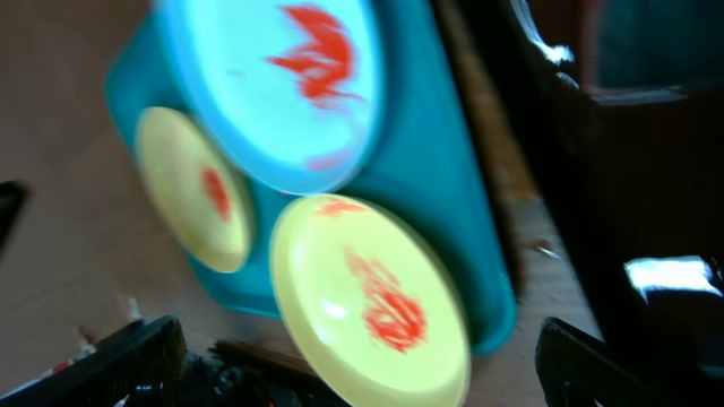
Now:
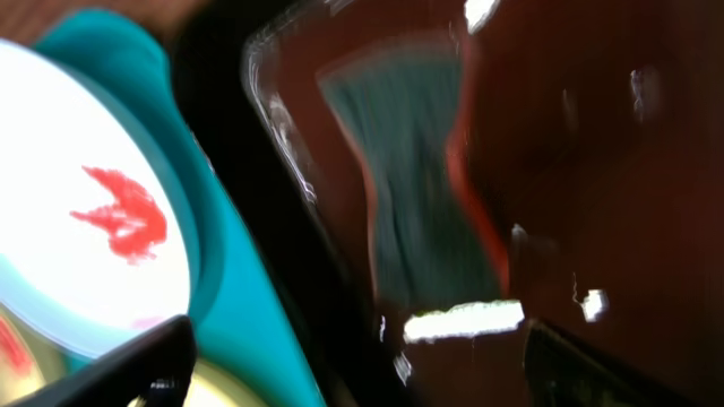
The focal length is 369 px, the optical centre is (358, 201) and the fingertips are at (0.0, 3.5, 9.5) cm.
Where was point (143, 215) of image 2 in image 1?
[333, 51]
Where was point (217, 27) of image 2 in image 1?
out of view
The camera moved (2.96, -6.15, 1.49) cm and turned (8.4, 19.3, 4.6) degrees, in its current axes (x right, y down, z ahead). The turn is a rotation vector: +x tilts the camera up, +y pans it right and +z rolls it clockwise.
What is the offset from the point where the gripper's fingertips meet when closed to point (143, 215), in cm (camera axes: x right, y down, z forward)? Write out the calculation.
In image 1: (333, 51)
Lens distortion: small
Without the rotation = (333, 51) rotated by (-8.4, -19.3, -4.6) degrees = (194, 109)
Shift in y = 109 - 215 = -106 px
Pixels from centre = 109 - 201 = -92 px
Depth = (focal length * move down - pixels from centre * move ahead) / shift = (369 * (-6.15) - (-92) * 1.49) / (-106) = (-2269.35 - (-137.08)) / (-106) = -2132.27 / (-106) = 20.1 cm
Right of the camera ≈ -11.9 cm
Down from the camera ≈ 0.7 cm
Offset = (right, down, depth) - fingertips = (-11.9, 0.7, 20.1) - (0.0, 3.5, 9.5) = (-11.9, -2.8, 10.6) cm
If I closed now, would that point be between the fingertips? no
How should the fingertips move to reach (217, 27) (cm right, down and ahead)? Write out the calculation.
In image 1: out of view, so can't triangulate
Depth ≈ 12.6 cm
Right of the camera = (x - centre x) * depth / focal length = (217 - 358) * 12.6 / 369 = -4.8 cm
Down from the camera = (y - centre y) * depth / focal length = (27 - 201) * 12.6 / 369 = -5.9 cm
Offset = (right, down, depth) - fingertips = (-4.8, -5.9, 12.6) - (0.0, 3.5, 9.5) = (-4.8, -9.4, 3.1) cm
If I closed now, would that point be between the fingertips? no
